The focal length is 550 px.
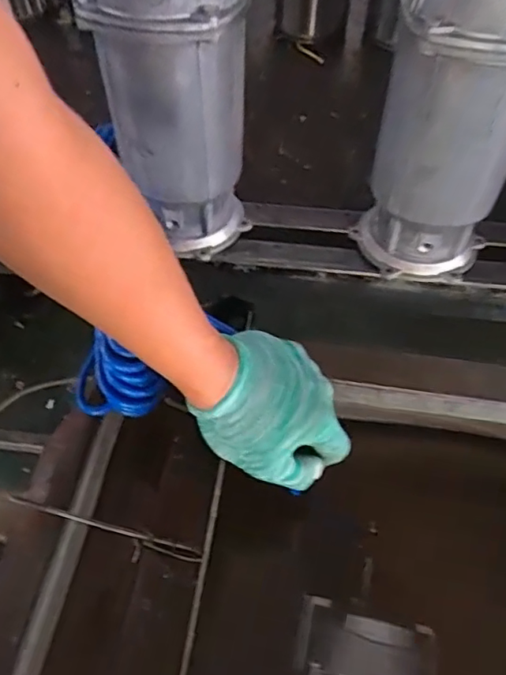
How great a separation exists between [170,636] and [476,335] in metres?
0.45

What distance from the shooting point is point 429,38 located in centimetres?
40.6

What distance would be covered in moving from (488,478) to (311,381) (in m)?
0.26

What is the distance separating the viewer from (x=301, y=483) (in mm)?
411

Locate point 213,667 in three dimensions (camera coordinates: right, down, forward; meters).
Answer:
(-0.039, 0.328, 0.539)

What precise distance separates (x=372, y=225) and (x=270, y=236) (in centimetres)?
11.3

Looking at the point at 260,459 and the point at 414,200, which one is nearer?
the point at 260,459

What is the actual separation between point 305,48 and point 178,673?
858 mm

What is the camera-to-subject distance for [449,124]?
17.52 inches

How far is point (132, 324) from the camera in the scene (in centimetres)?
31.7

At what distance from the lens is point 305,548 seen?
1.829ft

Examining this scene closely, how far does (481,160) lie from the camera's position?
468mm

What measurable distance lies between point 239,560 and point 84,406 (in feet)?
0.78

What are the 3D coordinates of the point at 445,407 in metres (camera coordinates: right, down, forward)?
(0.178, 0.066, 0.512)

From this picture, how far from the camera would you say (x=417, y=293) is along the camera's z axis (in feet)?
1.95

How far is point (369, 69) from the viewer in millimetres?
770

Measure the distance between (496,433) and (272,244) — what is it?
30.2cm

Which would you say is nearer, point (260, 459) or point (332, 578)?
point (260, 459)

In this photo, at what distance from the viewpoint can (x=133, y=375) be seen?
43.9cm

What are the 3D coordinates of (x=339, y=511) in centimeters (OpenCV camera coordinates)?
(8.8, 17.8, 56.2)

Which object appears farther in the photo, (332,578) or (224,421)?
(332,578)

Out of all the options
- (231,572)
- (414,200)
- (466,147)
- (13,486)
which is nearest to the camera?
(466,147)

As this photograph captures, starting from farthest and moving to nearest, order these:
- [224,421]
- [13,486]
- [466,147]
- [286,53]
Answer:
[13,486]
[286,53]
[466,147]
[224,421]
